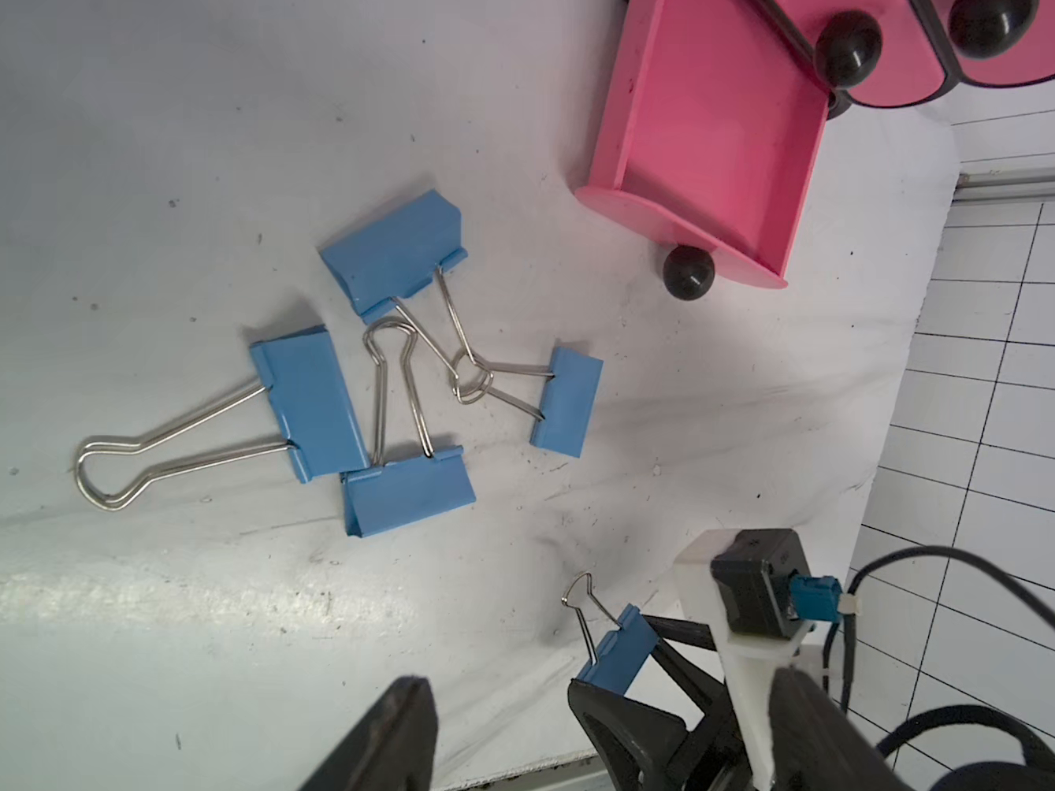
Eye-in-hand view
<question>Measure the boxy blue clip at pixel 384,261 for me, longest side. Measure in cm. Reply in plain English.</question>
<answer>I'd guess 5.1 cm.</answer>
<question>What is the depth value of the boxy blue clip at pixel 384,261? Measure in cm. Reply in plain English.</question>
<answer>Its depth is about 19.8 cm.</answer>
